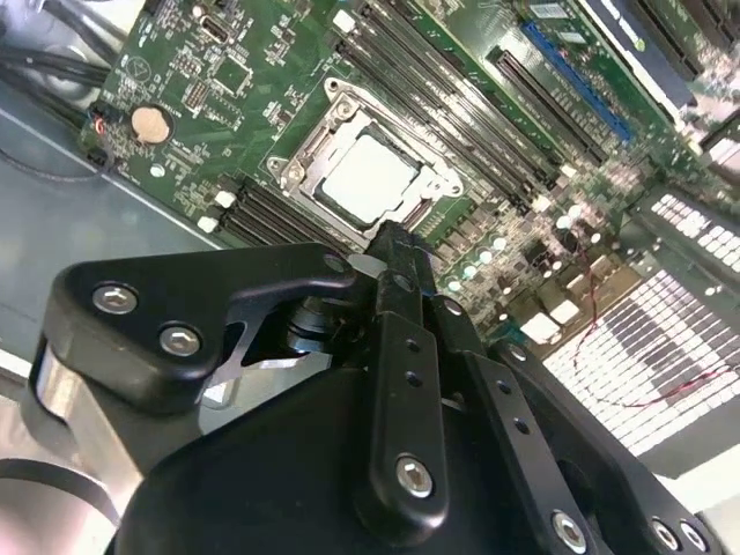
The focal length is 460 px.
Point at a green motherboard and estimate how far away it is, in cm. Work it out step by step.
Location: (487, 124)
Endpoints: (116, 167), (707, 167)
Size in the image = 707 − 116 = 591 px
Real size ≈ 30.8 cm
Depth = focal length × real size / size in the image = 460 × 30.8 / 591 = 24.0 cm
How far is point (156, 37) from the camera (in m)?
0.234
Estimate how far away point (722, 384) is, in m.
0.212
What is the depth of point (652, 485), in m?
0.086
